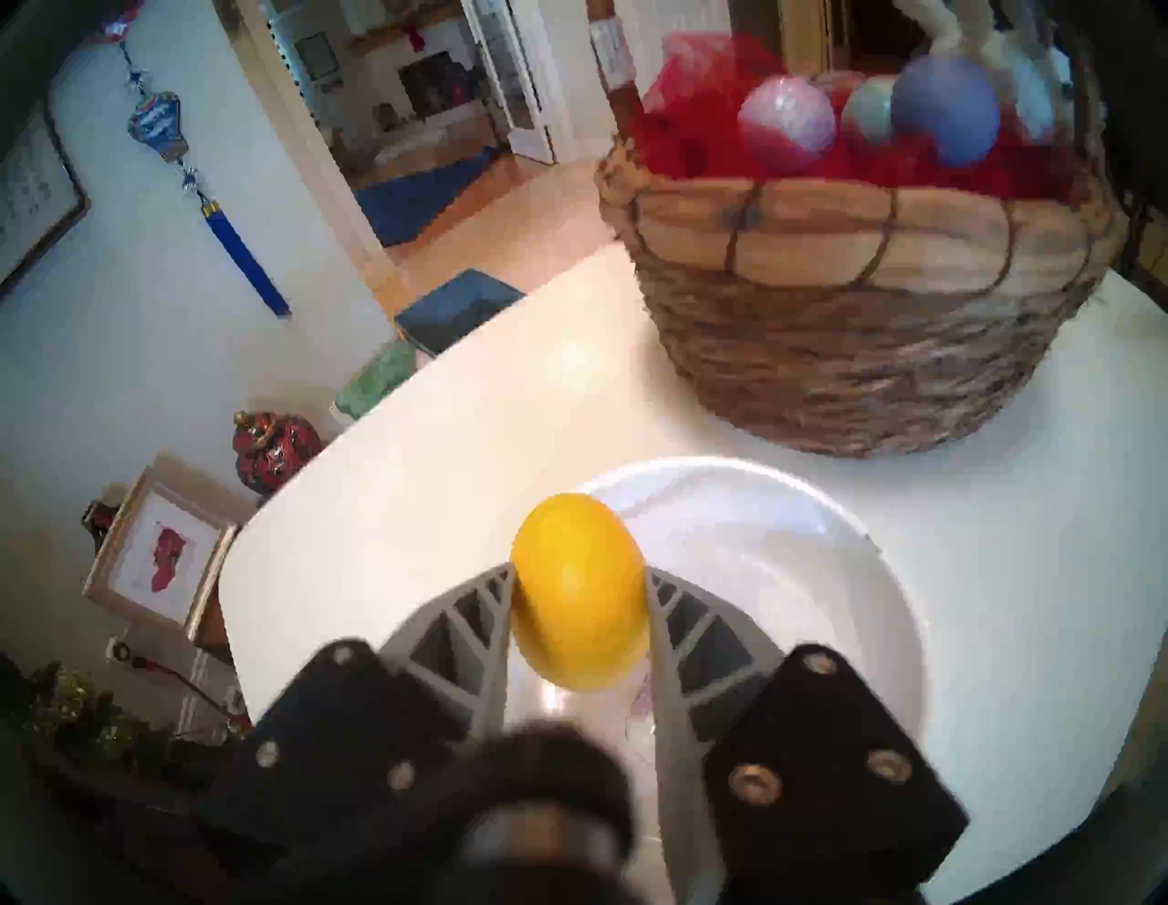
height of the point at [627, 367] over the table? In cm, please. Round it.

0 centimeters

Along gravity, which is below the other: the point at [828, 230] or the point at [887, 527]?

The point at [887, 527]

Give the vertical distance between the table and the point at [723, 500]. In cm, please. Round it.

4 centimeters

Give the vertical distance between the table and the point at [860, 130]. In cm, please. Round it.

12 centimeters

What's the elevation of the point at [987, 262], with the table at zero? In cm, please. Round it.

12 centimeters

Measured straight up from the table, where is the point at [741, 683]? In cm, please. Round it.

10 centimeters

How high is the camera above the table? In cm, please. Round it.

19 centimeters

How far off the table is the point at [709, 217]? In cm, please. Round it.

12 centimeters

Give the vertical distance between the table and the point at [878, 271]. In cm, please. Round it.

11 centimeters

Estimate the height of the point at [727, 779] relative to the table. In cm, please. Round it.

12 centimeters

